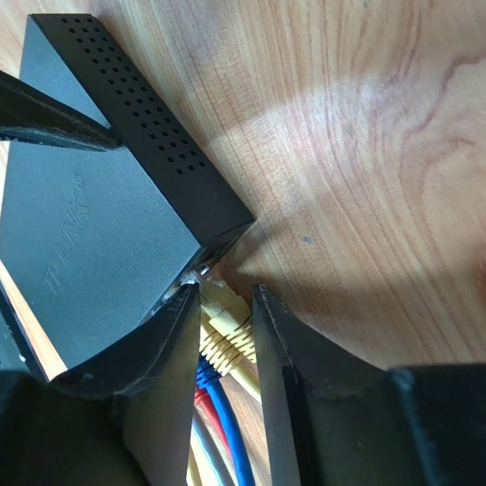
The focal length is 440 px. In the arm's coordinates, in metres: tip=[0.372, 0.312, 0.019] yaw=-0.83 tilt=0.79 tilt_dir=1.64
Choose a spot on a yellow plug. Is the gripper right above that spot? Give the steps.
Yellow plug: pixel (225, 321)
Going straight down, the gripper lands at: (231, 291)
Offset right in the picture ≈ 0.000 m
Offset up in the picture ≈ -0.010 m
Picture right, in the arm's axes = (cos(yaw), sin(yaw)) = (cos(-0.83), sin(-0.83)) = (0.675, -0.738)
Picture up, in the arm's axes = (-sin(yaw), cos(yaw)) = (0.738, 0.675)
Move = offset right * picture right + offset up * picture up = 0.000 * (0.675, -0.738) + (-0.010) * (0.738, 0.675) = (-0.007, -0.007) m
Target = tip + move = (0.372, 0.312) + (-0.007, -0.007) = (0.365, 0.305) m
Distance to move = sqrt((-0.007)^2 + (-0.007)^2) = 0.010 m
Lined up (within 0.02 m)? 0.010 < 0.02, so yes
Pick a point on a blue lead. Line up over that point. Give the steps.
Blue lead: pixel (221, 406)
Going straight down, the gripper lands at: (231, 291)
Offset right in the picture ≈ -0.003 m
Offset up in the picture ≈ -0.050 m
Picture right, in the arm's axes = (cos(yaw), sin(yaw)) = (cos(-0.83), sin(-0.83)) = (0.675, -0.738)
Picture up, in the arm's axes = (-sin(yaw), cos(yaw)) = (0.738, 0.675)
Move = offset right * picture right + offset up * picture up = -0.003 * (0.675, -0.738) + (-0.050) * (0.738, 0.675) = (-0.039, -0.032) m
Target = tip + move = (0.372, 0.312) + (-0.039, -0.032) = (0.333, 0.280) m
Distance to move = sqrt((-0.039)^2 + (-0.032)^2) = 0.050 m
Lined up already (within 0.02 m)? 0.050 >= 0.02, so no
